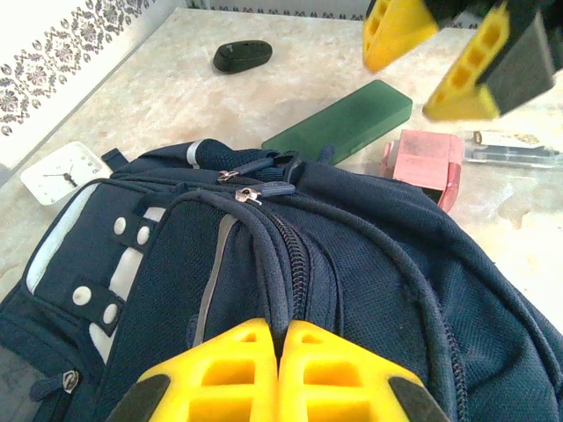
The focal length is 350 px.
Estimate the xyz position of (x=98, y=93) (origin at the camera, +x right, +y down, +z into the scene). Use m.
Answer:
(-0.299, -0.203, 0.577)

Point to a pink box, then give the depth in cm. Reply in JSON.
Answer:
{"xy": [422, 162], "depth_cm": 34.1}

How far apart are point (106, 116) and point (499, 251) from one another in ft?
1.830

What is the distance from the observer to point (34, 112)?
508 millimetres

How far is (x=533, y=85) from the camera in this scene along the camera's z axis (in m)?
0.190

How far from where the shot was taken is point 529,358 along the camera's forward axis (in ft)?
0.375

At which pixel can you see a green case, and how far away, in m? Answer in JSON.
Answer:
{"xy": [343, 123], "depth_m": 0.434}

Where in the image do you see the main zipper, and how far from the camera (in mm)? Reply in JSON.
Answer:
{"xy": [298, 275], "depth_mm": 114}

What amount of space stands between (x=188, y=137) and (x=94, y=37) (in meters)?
0.273

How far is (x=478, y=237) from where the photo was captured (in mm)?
346

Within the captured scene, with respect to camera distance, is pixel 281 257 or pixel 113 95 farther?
pixel 113 95

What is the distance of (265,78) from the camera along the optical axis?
54.2 centimetres

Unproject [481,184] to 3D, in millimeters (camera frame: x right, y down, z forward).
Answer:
(229, -33, 381)

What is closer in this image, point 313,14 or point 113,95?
point 113,95

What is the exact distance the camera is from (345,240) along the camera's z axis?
0.473ft

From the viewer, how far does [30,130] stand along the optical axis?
50.8cm

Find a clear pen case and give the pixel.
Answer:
[510,149]

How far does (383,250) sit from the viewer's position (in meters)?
0.137

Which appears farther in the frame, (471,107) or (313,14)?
(313,14)

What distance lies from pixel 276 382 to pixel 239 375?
1.3cm

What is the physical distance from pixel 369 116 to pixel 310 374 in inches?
16.20
